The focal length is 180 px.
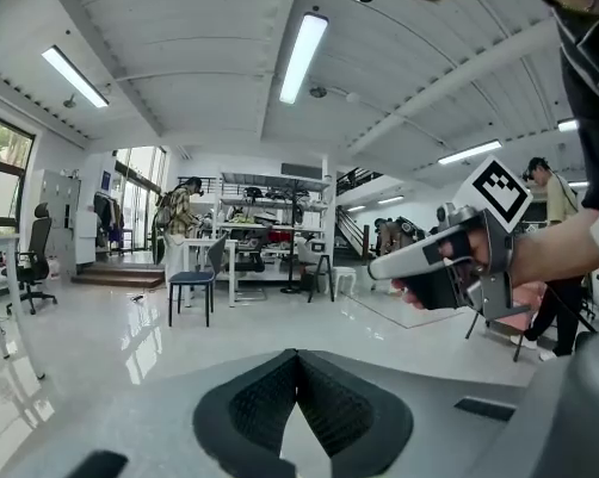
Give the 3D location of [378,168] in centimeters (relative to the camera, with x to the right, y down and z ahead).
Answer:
(190.4, -172.4, 409.0)

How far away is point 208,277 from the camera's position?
1436mm

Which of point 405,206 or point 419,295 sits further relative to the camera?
point 405,206

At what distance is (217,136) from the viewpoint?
3.098 m

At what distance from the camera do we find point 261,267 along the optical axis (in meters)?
2.242

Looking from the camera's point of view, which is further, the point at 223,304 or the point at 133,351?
the point at 223,304

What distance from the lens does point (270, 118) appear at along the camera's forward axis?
9.416ft

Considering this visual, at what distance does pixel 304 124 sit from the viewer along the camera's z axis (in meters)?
3.046

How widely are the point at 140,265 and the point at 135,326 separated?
2.200 meters

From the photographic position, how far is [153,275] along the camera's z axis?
8.043 ft

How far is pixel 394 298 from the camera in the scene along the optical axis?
2506mm

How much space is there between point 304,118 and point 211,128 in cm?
175.2

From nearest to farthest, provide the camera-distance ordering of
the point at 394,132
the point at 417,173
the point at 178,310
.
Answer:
the point at 178,310
the point at 394,132
the point at 417,173

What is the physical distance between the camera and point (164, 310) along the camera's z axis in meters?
1.522

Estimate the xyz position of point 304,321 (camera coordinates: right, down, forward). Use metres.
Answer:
(0.057, 0.799, 1.628)

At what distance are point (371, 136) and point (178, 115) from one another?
339.8 centimetres

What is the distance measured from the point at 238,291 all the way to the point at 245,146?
2758 millimetres

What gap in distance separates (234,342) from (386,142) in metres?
4.135

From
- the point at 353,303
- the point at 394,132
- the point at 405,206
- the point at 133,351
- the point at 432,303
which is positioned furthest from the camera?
the point at 405,206

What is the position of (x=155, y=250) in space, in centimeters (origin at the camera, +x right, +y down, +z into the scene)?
(-162.4, 9.8, 169.7)

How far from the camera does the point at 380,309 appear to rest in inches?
79.38

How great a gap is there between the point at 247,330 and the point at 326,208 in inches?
95.08

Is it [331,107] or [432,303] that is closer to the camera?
[432,303]
